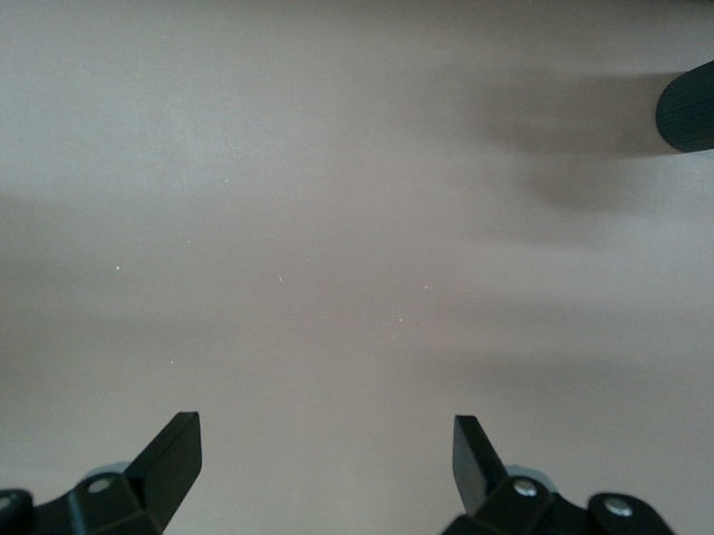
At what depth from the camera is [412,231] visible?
55.5cm

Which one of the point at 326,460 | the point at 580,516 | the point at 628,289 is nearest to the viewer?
the point at 580,516

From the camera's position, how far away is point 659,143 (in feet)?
1.725

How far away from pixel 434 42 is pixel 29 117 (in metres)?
0.520

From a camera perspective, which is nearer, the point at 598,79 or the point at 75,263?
the point at 598,79

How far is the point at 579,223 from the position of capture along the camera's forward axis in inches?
21.46

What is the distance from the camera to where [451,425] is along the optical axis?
23.46 inches

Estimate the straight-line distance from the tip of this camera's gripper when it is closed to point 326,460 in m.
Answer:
0.498

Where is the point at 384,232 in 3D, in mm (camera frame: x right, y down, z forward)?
(31, -47, 556)

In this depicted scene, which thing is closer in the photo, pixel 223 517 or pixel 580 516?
pixel 580 516

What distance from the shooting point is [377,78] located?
1.726 ft

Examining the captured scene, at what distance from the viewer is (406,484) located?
61.3 cm

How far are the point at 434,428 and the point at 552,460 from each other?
0.173 metres

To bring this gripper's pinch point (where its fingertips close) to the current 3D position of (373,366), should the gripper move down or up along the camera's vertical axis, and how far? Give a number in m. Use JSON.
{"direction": "down", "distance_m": 0.072}

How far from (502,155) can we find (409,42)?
0.581 feet

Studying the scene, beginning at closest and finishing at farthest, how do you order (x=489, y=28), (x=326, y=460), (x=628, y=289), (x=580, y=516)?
(x=580, y=516), (x=489, y=28), (x=628, y=289), (x=326, y=460)

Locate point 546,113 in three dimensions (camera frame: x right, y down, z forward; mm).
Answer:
(228, -191, 525)

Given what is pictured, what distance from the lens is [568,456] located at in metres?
0.597

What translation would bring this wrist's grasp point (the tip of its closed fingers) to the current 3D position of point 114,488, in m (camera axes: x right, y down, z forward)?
(-0.050, -0.005, -0.057)

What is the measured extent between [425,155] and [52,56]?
482 millimetres

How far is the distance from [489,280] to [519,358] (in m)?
0.116

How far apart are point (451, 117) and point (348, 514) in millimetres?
568

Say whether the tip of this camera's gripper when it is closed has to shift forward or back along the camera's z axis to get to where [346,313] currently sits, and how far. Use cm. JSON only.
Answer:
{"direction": "forward", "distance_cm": 41.2}

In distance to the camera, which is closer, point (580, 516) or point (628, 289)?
point (580, 516)

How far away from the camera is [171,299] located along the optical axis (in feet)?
1.907

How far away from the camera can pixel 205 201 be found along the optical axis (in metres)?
0.558

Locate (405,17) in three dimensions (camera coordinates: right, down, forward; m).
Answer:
(0.055, -0.302, 0.514)
